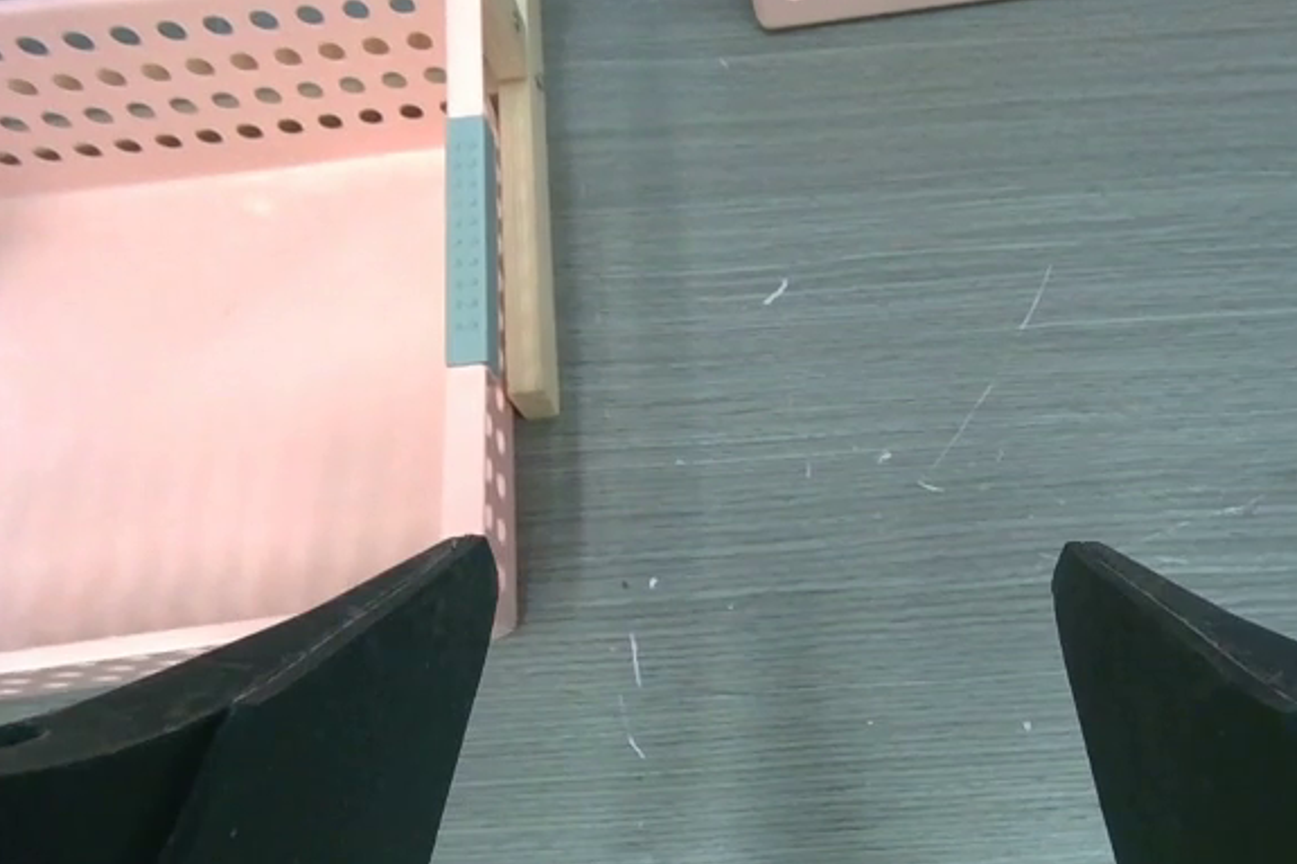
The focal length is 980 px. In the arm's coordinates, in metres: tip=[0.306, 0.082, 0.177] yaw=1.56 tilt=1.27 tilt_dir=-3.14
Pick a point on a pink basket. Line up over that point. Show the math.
Pink basket: pixel (177, 420)
Going straight down, the gripper lands at: (801, 710)
Offset right in the image ≈ -0.216 m
Offset up in the image ≈ 0.098 m
Image right, in the arm's axes = (cos(yaw), sin(yaw)) = (cos(1.56), sin(1.56)) = (0.011, 1.000)
Image up, in the arm's axes = (-sin(yaw), cos(yaw)) = (-1.000, 0.011)
Move = offset right * image right + offset up * image up = -0.216 * (0.011, 1.000) + 0.098 * (-1.000, 0.011) = (-0.100, -0.215) m
Goal = tip + move = (0.306, 0.082) + (-0.100, -0.215) = (0.206, -0.133) m
Distance to move = sqrt((-0.100)^2 + (-0.215)^2) = 0.237 m
Already lined up (within 0.02 m)? 0.237 >= 0.02, so no
